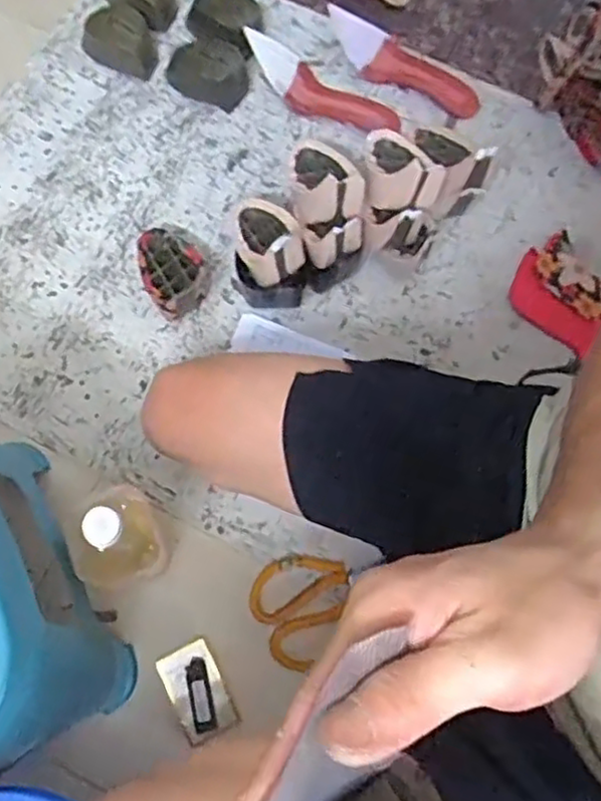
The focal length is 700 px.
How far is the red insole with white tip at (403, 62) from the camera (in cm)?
98.8
